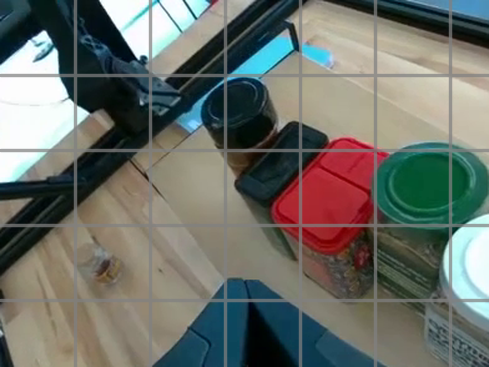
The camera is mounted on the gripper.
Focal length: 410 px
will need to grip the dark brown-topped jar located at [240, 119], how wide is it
4.0 centimetres
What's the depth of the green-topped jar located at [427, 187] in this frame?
17.1 centimetres
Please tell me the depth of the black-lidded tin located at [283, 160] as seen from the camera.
24.3 centimetres
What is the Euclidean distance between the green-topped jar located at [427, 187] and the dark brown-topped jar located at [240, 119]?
11.1 centimetres
